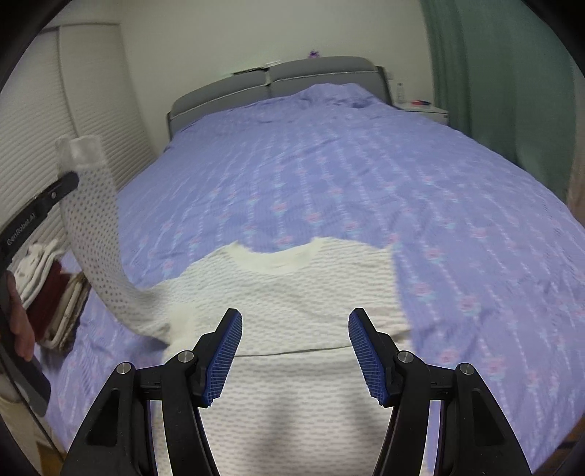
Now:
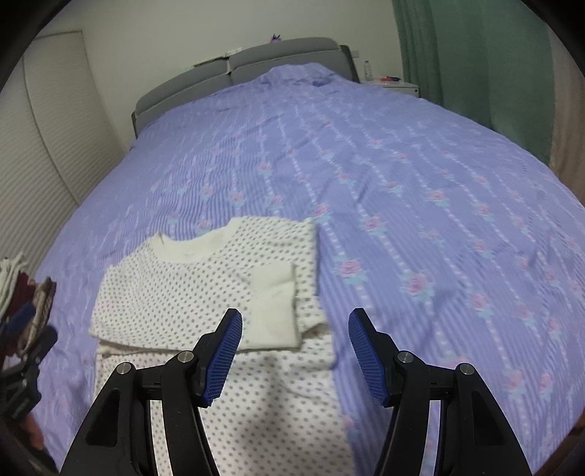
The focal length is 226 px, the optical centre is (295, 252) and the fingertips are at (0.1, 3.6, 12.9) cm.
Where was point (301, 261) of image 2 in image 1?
[387, 281]
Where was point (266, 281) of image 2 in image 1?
[358, 296]
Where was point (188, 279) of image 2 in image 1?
[280, 290]
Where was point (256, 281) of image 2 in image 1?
[348, 295]
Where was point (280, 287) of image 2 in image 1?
[370, 302]
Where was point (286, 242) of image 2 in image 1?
[371, 264]
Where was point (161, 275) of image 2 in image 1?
[247, 283]
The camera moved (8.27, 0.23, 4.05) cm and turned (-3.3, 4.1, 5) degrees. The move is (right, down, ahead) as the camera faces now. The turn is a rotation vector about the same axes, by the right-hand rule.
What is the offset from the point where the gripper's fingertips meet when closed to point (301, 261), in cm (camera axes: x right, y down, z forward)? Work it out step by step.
Same point in image 1: (387, 281)
Lens distortion: too large to triangulate
Estimated depth ≈ 21.1 cm
Right of the camera = (x - centre x) * depth / focal length = (301 - 295) * 21.1 / 226 = 0.6 cm
Down from the camera = (y - centre y) * depth / focal length = (261 - 252) * 21.1 / 226 = 0.8 cm
From the fingertips = (right, down, depth) - fingertips = (0.6, 0.8, 21.1) - (0.1, 3.6, 12.9) = (0.5, -2.8, 8.2) cm
Between the fingers? no
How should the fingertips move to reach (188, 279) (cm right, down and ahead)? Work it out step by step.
Same point in image 1: (280, 290)
Lens distortion: too large to triangulate
Estimated depth ≈ 22.3 cm
Right of the camera ≈ -11.5 cm
Down from the camera ≈ 3.0 cm
From the fingertips = (right, down, depth) - fingertips = (-11.5, 3.0, 22.3) - (0.1, 3.6, 12.9) = (-11.6, -0.6, 9.4) cm
Between the fingers? no
